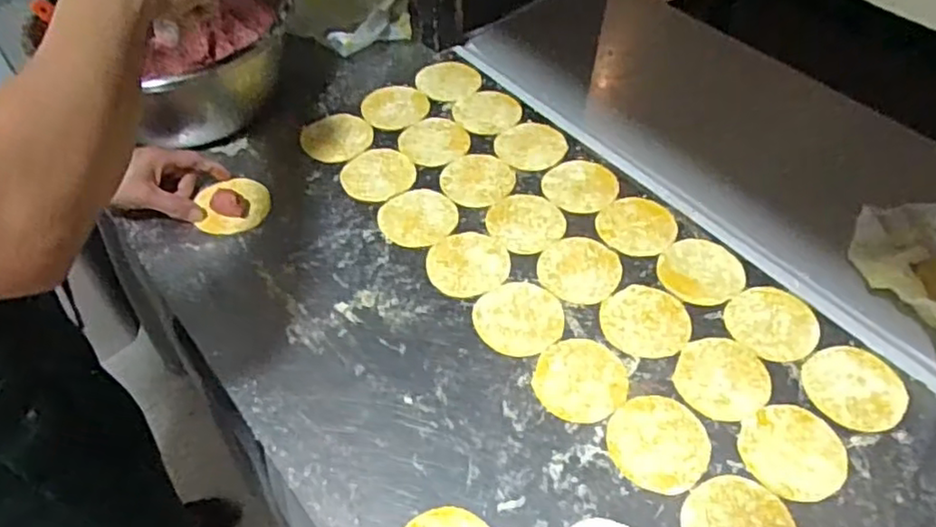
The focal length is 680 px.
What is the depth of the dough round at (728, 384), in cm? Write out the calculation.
Opposite edges: (671, 379), (771, 379)
True size: about 8.9 cm
Apparent size = 771 - 671 = 100 px
Depth = focal length * true size / apparent size = 680 * 8.9 / 100 = 60.5 cm
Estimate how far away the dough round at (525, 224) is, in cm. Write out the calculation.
Opposite edges: (485, 224), (567, 224)
True size: about 8.8 cm
Apparent size = 567 - 485 = 82 px
Depth = focal length * true size / apparent size = 680 * 8.8 / 82 = 73.0 cm
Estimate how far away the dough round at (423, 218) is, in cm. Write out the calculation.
Opposite edges: (377, 218), (459, 218)
True size: about 8.9 cm
Apparent size = 459 - 377 = 82 px
Depth = focal length * true size / apparent size = 680 * 8.9 / 82 = 73.8 cm
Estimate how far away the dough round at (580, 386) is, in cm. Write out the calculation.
Opposite edges: (531, 381), (629, 381)
True size: about 8.8 cm
Apparent size = 629 - 531 = 98 px
Depth = focal length * true size / apparent size = 680 * 8.8 / 98 = 61.1 cm
